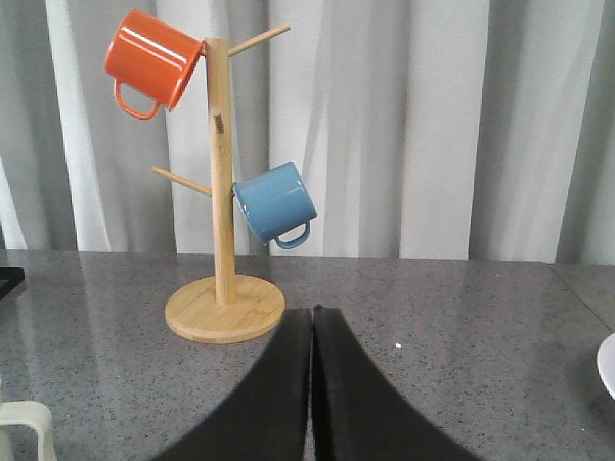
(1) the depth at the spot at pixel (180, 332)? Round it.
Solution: 52 centimetres
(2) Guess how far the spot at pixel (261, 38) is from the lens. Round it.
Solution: 46 centimetres
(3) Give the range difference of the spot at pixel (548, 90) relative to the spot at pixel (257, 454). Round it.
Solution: 55 centimetres
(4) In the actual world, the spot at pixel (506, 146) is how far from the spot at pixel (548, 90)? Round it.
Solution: 8 centimetres
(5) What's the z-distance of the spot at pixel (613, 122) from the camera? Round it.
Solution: 65 centimetres
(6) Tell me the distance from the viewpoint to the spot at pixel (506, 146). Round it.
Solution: 66 centimetres
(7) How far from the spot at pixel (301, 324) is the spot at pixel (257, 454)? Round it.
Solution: 4 centimetres
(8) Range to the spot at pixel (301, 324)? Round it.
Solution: 10 centimetres
